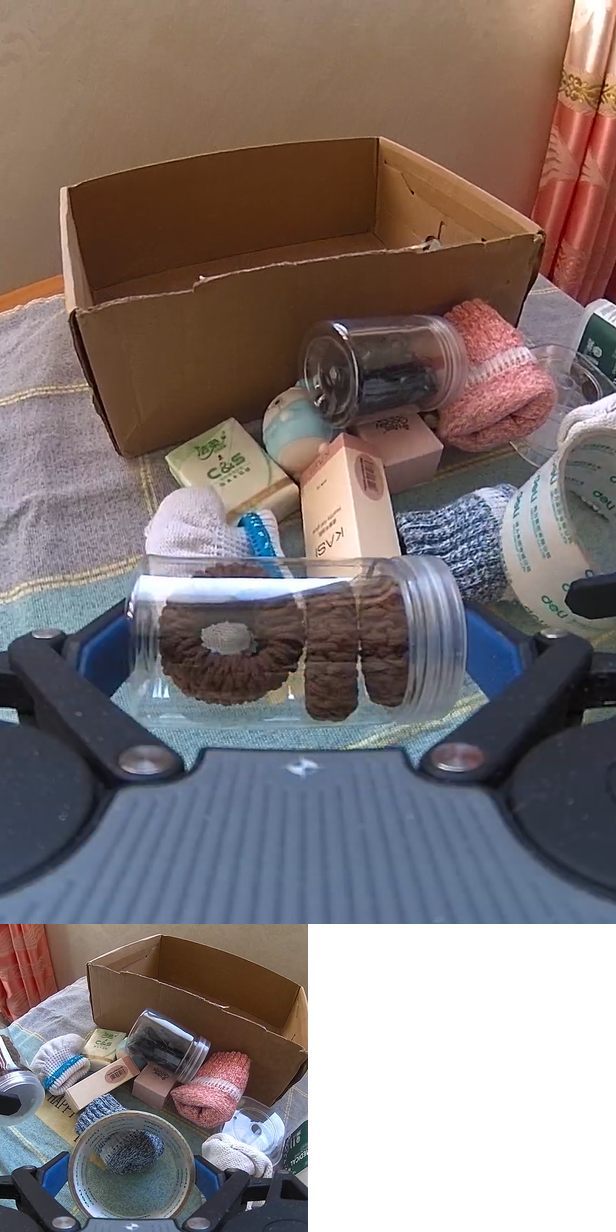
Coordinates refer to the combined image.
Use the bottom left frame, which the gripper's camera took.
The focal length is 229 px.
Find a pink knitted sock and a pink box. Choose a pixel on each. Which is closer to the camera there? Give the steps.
Pink knitted sock: pixel (213, 1087), depth ≈ 19.8 cm
Pink box: pixel (155, 1087), depth ≈ 24.1 cm
Comparison: 19.8 < 24.1
Closer to the camera: pink knitted sock
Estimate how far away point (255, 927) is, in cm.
41.4
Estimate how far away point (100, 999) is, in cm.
29.3
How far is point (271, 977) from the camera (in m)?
0.30
